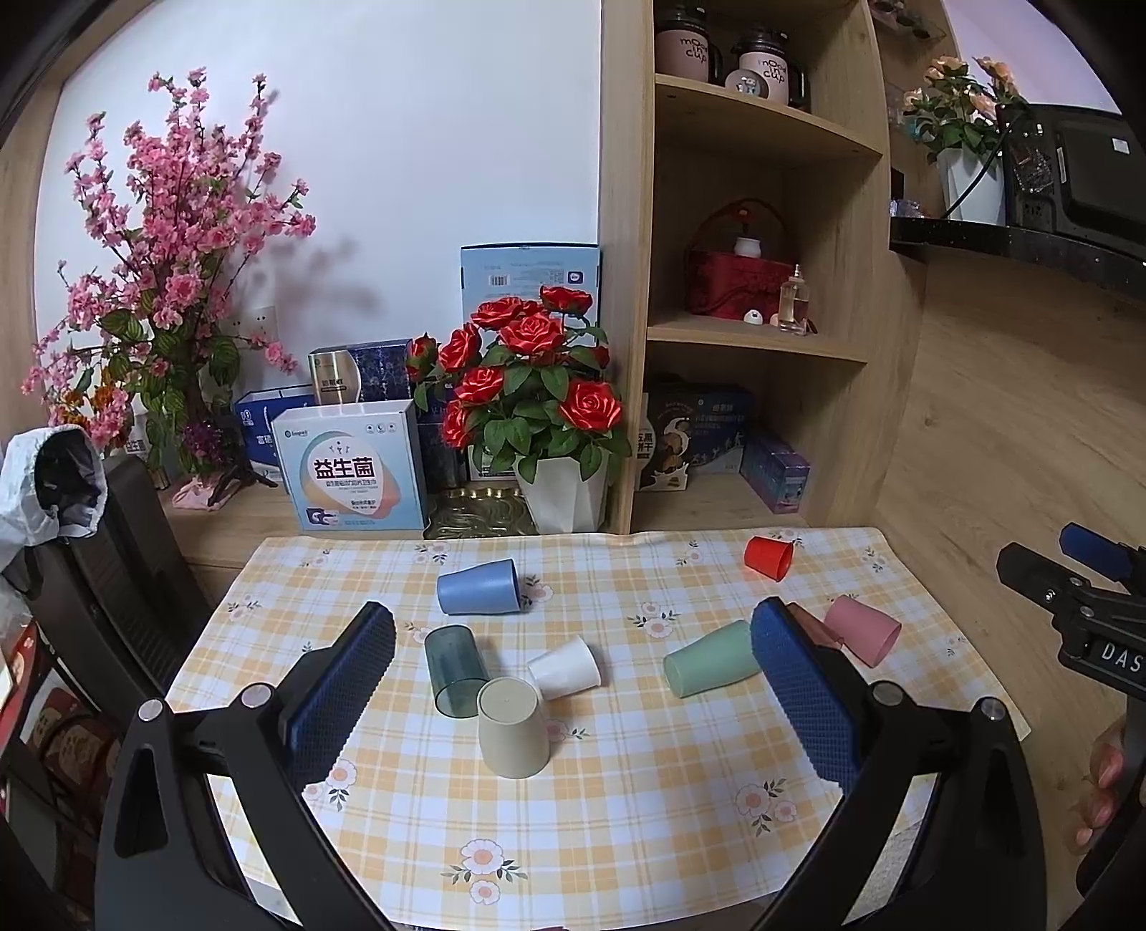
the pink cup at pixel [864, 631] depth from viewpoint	18.5 inches
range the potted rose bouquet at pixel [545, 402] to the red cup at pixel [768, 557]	16.4 inches
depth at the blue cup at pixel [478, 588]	21.8 inches
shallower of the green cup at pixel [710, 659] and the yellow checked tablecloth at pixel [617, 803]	The yellow checked tablecloth
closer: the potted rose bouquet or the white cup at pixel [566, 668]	The white cup
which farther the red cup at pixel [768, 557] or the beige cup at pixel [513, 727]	The red cup
